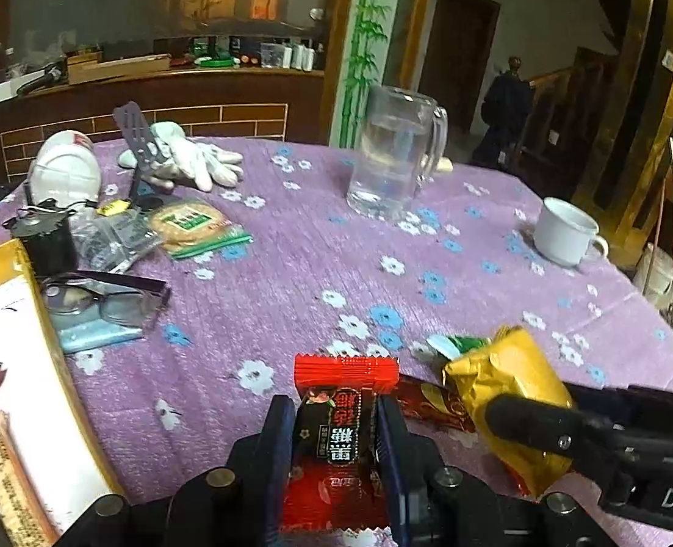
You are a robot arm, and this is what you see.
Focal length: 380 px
Tell me how far it is between the surface at (280, 452) and the purple flowered tablecloth at (291, 287). [millimeters] A rough figure will do. Spell it out.
Answer: Two hundred eighteen millimetres
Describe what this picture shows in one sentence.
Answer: Black gripper jaws are around a red and black wrapped packet over a table with a purple flowered cloth, which also holds a glass mug, a white cup, glasses, gloves and other small items.
Say how much deeper the white bottle at (62, 168) sits than the surface at (193, 455). [millimeters] A rough figure will do. Spell it out.
Answer: One hundred thirty-five millimetres
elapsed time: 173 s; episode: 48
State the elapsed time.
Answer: 173 s
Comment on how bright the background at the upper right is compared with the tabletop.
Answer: The background at the upper right is darker than the tabletop.
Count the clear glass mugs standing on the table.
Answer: There is one clear glass mug on the table.
